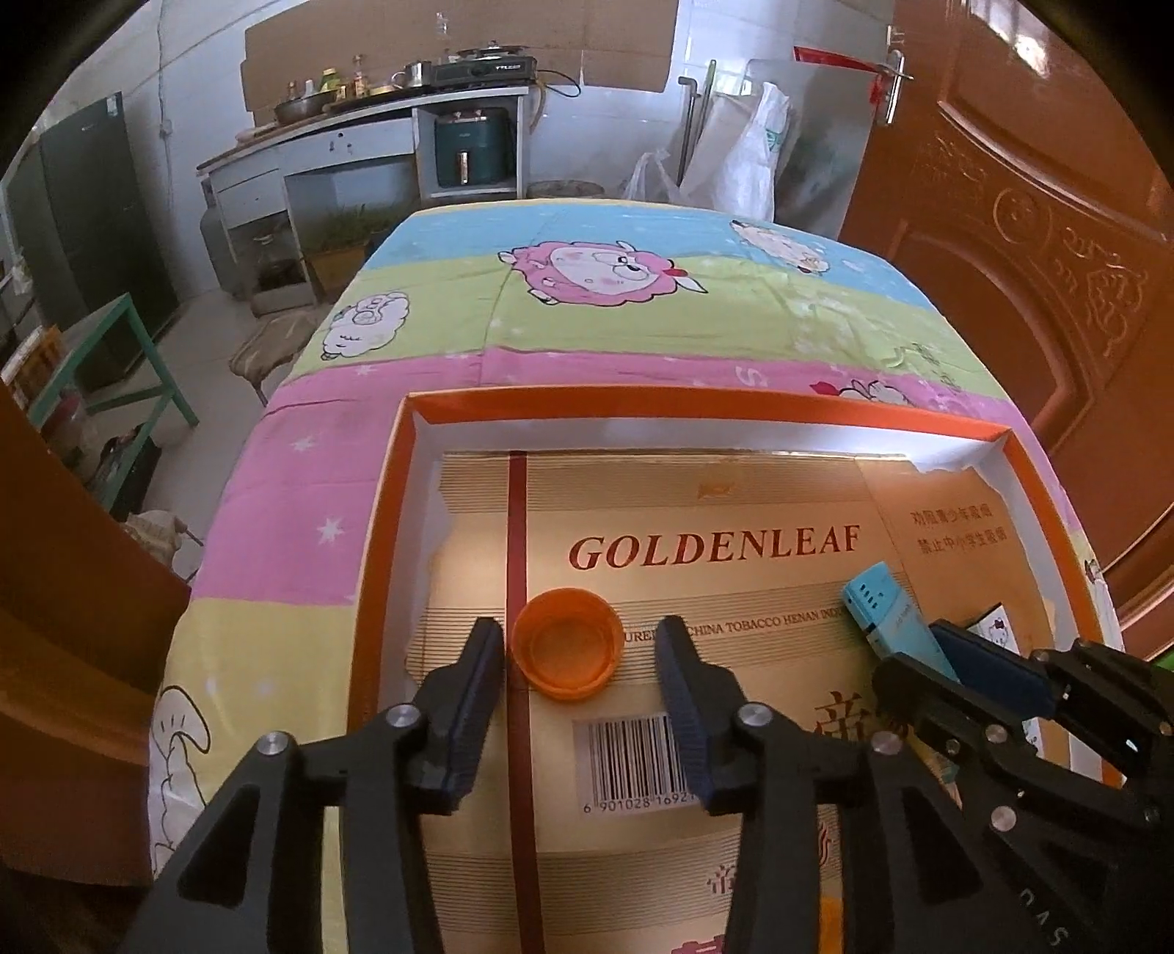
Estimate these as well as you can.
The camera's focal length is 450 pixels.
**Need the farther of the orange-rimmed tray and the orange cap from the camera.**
The orange-rimmed tray.

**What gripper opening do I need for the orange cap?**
Roughly 0.030 meters.

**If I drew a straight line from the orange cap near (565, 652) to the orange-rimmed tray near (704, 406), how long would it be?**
Roughly 0.096 meters.

